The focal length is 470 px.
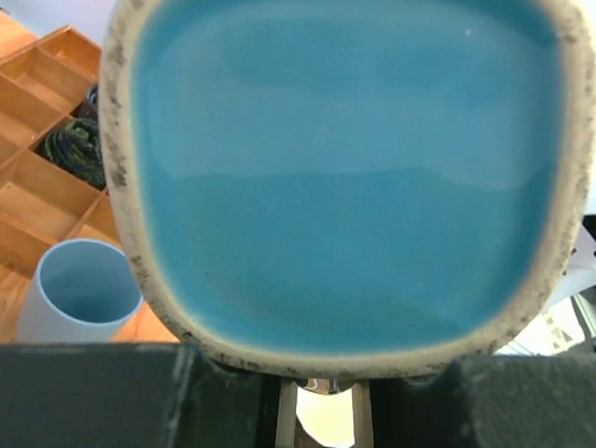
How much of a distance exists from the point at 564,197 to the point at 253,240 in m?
0.044

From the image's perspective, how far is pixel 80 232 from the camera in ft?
1.666

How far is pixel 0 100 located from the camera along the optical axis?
53.8 centimetres

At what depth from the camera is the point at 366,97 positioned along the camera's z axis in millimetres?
61

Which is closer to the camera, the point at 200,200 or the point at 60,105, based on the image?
the point at 200,200

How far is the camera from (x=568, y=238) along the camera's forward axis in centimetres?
6.3

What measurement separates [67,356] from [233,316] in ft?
0.114

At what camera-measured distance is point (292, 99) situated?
0.203ft

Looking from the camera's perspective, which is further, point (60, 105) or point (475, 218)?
point (60, 105)

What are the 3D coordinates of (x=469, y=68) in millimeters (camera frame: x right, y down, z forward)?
(23, -20, 59)

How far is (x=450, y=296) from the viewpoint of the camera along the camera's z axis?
0.067 m

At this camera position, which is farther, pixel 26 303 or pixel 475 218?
pixel 26 303

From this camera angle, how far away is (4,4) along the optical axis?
72.2 centimetres

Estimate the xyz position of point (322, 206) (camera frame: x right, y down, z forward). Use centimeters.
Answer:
(0.4, -0.2, 6.5)

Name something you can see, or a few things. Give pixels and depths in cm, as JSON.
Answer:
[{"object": "tumbler", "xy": [77, 292], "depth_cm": 40.5}]

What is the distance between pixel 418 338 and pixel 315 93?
0.037 meters

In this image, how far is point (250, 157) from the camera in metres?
0.064

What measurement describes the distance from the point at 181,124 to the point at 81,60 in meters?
0.701
